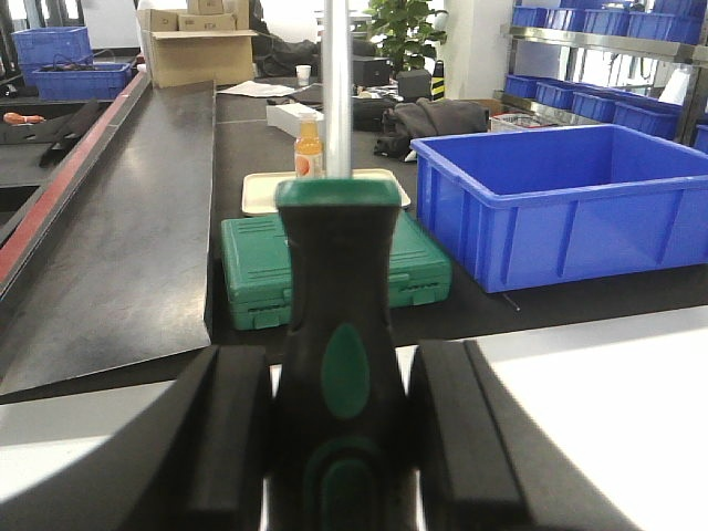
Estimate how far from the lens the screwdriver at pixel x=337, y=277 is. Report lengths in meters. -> 0.101 meters
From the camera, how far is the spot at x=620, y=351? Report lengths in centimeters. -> 79.8 centimeters
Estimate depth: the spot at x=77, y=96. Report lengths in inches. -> 104.1 inches
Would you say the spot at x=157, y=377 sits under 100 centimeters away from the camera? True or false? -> true
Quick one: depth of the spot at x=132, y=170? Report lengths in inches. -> 53.6 inches
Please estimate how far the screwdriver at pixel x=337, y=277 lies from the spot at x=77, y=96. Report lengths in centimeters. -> 293.3 centimeters
